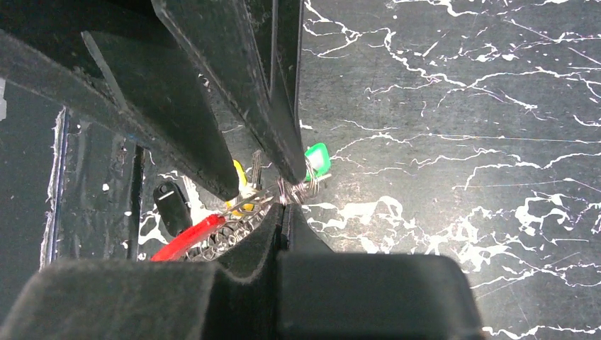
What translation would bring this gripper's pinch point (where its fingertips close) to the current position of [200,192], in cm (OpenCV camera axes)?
(-7.5, -0.2, 10.4)

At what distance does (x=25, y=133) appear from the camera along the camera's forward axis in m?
0.260

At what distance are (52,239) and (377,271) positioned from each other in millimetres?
310

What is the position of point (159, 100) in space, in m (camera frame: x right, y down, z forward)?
(-0.047, -0.024, 0.101)

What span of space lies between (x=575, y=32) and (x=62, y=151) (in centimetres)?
44.7

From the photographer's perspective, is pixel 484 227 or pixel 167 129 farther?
pixel 484 227

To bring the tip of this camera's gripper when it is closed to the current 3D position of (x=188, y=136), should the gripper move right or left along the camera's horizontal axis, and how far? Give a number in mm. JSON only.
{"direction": "left", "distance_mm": 33}

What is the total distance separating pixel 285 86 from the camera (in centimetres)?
11.6

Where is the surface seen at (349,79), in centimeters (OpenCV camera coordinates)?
(4.0, -7.9, 25.9)

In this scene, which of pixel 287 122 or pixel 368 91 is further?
pixel 368 91

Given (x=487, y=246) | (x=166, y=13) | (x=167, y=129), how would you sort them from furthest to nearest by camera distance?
(x=487, y=246) → (x=167, y=129) → (x=166, y=13)

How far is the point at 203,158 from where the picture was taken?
116 millimetres

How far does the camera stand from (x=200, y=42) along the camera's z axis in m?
0.074

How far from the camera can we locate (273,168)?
0.822 ft

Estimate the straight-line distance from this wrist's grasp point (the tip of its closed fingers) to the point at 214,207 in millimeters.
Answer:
121

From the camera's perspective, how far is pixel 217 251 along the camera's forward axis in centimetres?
23.1

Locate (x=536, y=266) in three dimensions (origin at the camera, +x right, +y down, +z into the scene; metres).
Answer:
(0.188, 0.075, 0.243)

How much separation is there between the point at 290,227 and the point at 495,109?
233mm

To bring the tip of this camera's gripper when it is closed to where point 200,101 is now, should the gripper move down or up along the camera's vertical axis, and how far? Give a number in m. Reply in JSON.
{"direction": "up", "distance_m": 0.046}

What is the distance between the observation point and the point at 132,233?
0.837 ft

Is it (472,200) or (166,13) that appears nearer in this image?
(166,13)

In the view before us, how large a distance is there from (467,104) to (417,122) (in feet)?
0.149

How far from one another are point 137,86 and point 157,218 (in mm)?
186

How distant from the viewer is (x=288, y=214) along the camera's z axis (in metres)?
0.122

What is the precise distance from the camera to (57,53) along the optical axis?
0.074m

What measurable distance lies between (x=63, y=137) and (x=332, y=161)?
0.754 feet

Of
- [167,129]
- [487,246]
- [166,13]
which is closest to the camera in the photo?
[166,13]
